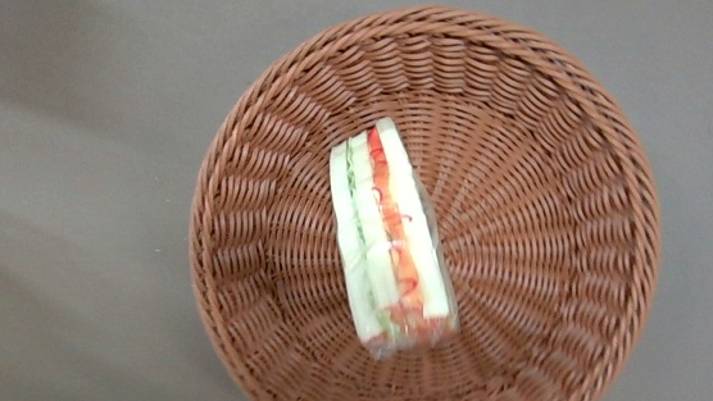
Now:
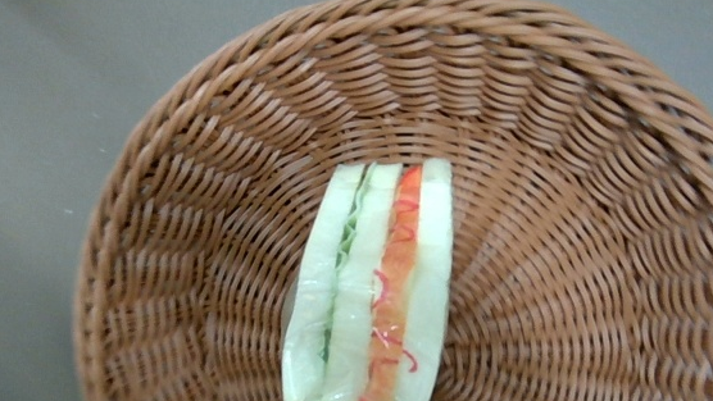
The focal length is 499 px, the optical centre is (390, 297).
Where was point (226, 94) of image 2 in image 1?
[249, 126]
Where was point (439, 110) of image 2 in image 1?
[382, 92]
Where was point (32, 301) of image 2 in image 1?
[152, 322]
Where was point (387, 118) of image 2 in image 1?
[350, 108]
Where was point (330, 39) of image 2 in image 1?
[302, 70]
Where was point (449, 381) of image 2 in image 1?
[451, 265]
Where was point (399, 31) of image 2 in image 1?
[342, 51]
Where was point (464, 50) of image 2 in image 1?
[386, 48]
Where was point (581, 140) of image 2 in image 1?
[477, 78]
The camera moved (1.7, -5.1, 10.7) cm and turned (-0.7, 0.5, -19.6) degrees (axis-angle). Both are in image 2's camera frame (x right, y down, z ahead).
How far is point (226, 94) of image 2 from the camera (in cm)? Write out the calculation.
In image 1: (249, 126)
Lens distortion: small
Without the rotation = (249, 126) rotated by (0.7, -0.5, 19.6) degrees = (311, 80)
Parallax in x = 311 - 226 = 85 px
Pixels from centre = 311 - 390 = -79 px
Depth = (focal length · move right - pixels from centre · move ahead) / parallax = (499 · 1.7 - (-79) · 10.7) / 85 = (848.3 - (-845.3)) / 85 = 1693.6 / 85 = 19.9 cm
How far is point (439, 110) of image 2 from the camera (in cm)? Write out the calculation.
In image 1: (382, 92)
Lens distortion: small
Without the rotation = (382, 92) rotated by (0.7, -0.5, 19.6) degrees = (448, 94)
Parallax in y = 94 - 110 = -16 px
Pixels from centre = 94 - 297 = -203 px
Depth = (focal length · move down - pixels from centre · move ahead) / parallax = (499 · (-5.1) - (-203) · 10.7) / (-16) = (-2544.9 - (-2172.1)) / (-16) = -372.8 / (-16) = 23.3 cm
